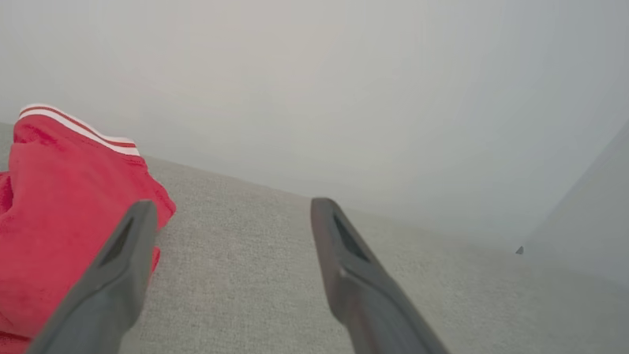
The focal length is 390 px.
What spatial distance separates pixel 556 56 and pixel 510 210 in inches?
11.24

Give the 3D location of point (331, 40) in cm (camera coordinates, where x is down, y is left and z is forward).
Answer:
(-18.0, -2.2, 51.3)

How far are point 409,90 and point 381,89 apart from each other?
0.043 m

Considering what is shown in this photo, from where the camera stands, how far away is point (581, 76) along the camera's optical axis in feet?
2.129

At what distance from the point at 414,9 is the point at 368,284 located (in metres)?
0.511

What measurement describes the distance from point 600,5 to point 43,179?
2.357 ft

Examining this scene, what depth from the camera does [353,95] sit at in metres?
0.567

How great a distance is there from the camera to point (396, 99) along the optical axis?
58.9 cm

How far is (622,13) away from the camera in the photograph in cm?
60.5

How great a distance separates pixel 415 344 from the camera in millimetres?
74

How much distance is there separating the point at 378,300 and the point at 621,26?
2.392 ft

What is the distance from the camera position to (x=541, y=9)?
0.569m

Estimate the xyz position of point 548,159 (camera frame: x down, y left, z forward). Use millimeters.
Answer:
(-32, -388, 730)

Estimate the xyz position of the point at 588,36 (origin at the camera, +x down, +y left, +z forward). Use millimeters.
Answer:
(-203, -391, 612)

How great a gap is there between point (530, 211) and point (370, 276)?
2.641ft

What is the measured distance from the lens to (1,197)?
189 millimetres

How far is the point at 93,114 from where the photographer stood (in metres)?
0.490

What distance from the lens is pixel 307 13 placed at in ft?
1.586
